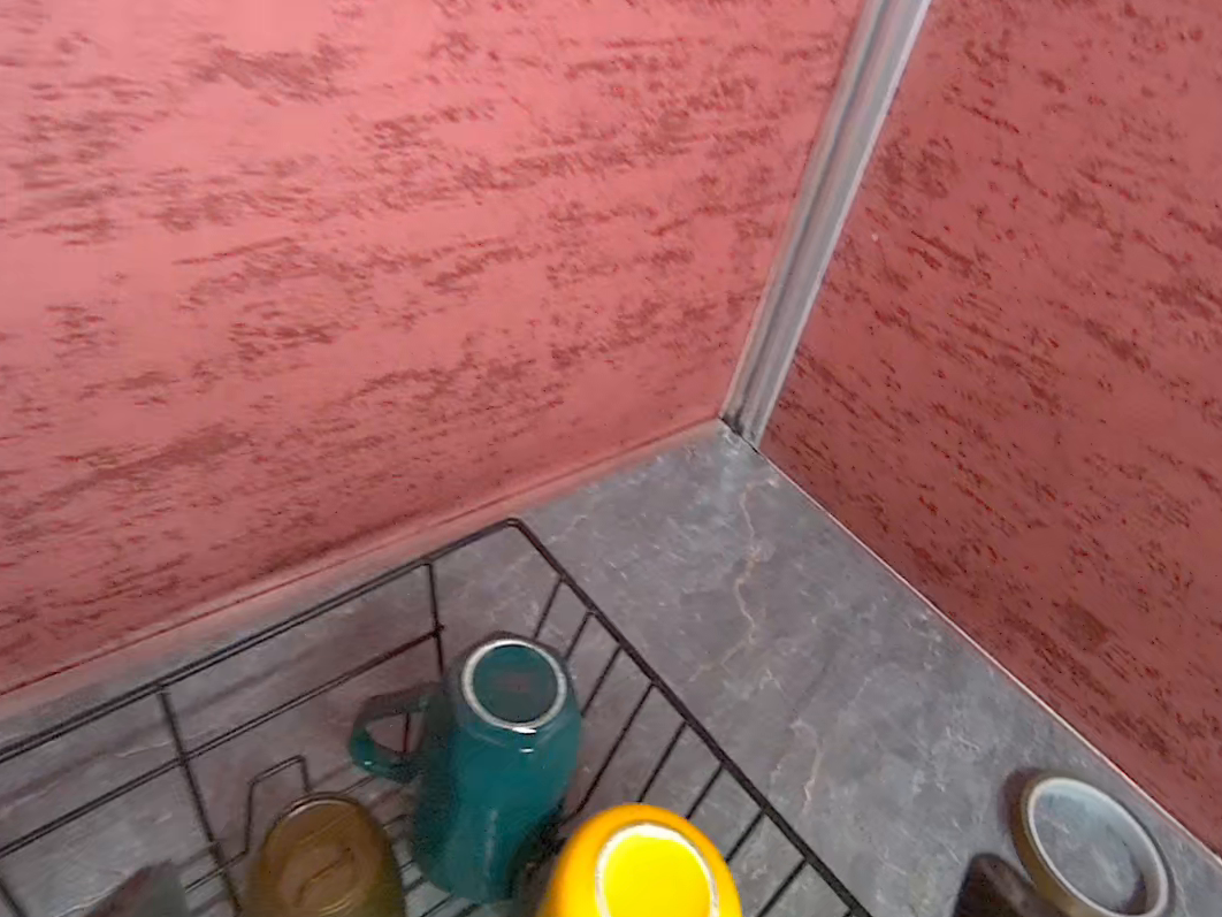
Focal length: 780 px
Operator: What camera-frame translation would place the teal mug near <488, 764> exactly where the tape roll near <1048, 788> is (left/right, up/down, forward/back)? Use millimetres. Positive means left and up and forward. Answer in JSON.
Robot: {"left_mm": -353, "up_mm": -81, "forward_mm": 180}
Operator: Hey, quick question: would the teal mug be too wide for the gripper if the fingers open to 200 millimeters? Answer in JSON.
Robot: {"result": false}
